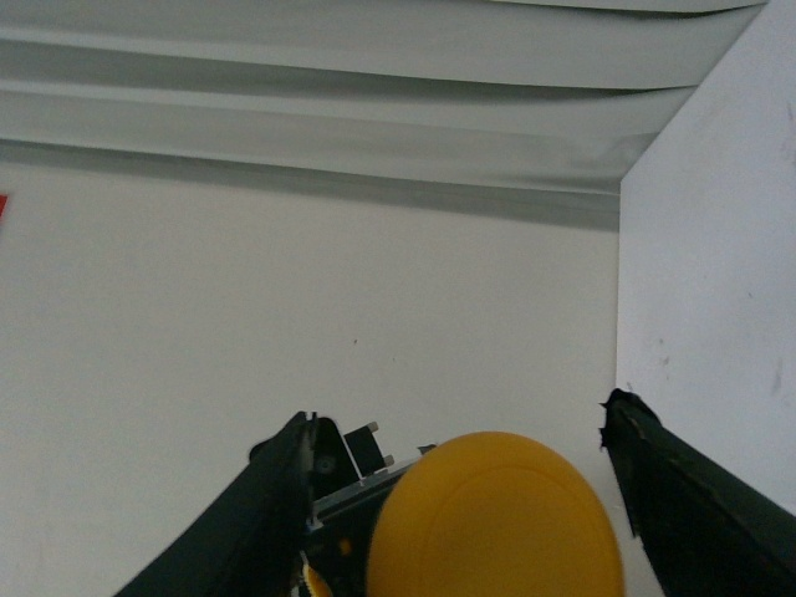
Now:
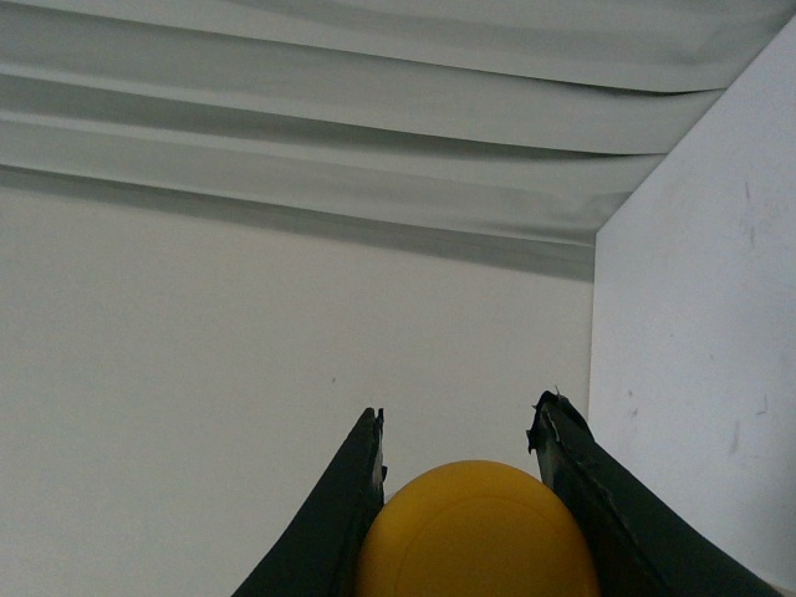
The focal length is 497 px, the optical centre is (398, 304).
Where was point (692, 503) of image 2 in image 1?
[730, 447]
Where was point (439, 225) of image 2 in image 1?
[456, 181]
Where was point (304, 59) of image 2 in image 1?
[306, 1]
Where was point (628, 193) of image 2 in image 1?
[654, 133]
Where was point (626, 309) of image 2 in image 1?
[654, 255]
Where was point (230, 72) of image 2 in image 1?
[231, 22]
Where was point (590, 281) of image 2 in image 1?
[615, 231]
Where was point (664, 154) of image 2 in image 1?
[694, 87]
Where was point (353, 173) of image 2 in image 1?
[365, 128]
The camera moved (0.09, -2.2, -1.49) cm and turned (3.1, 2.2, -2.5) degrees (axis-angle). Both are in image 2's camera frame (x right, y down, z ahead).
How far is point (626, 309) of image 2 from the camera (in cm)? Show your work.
In image 1: (654, 255)
Lens distortion: small
Corrected for the turn = (654, 255) rotated by (-3.1, -2.2, 2.5) degrees = (631, 293)
Disparity in y = 293 - 309 = -16 px
Pixels from centre = 293 - 304 = -11 px
Depth = (focal length × move down - pixels from centre × move ahead) / disparity = (497 × (-2.2) - (-11) × (-1.49)) / (-16) = (-1093.4 - 16.39) / (-16) = -1109.79 / (-16) = 69.4 cm
